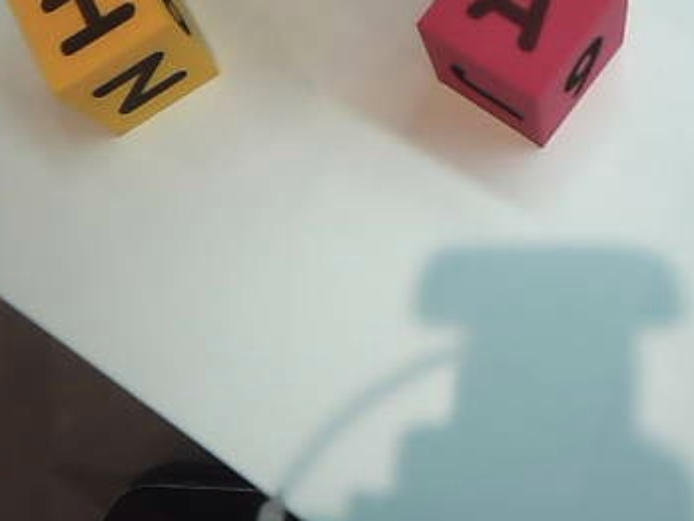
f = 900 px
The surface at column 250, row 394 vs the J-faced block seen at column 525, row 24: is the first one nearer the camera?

No

